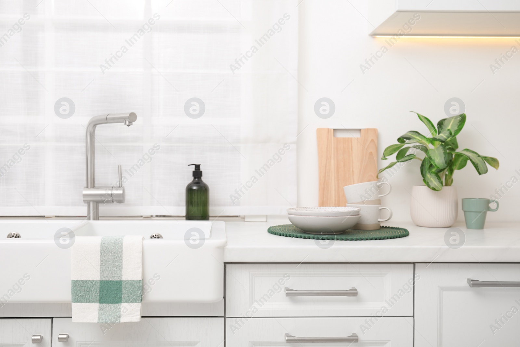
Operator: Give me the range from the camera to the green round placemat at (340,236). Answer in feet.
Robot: approximately 4.8ft
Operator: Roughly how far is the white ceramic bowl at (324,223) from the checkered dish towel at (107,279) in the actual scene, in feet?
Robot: approximately 1.9ft
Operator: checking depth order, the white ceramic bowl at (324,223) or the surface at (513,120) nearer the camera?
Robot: the white ceramic bowl at (324,223)
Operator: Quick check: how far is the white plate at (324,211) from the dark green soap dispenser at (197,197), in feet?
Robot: approximately 1.5ft
